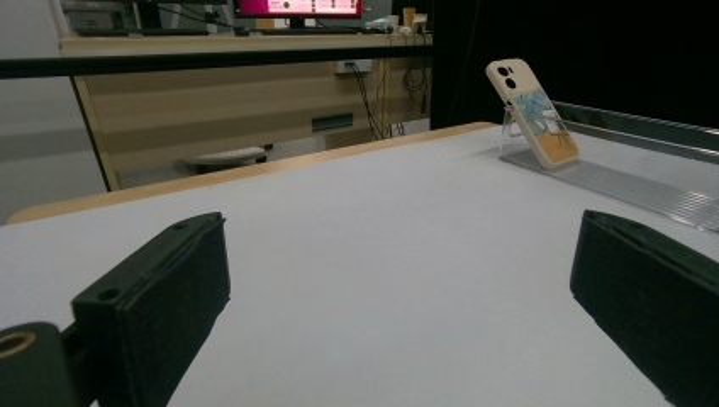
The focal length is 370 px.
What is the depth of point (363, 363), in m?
0.209
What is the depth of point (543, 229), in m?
0.345
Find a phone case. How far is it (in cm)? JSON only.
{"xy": [511, 73], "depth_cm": 51.2}
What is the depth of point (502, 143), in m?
0.521
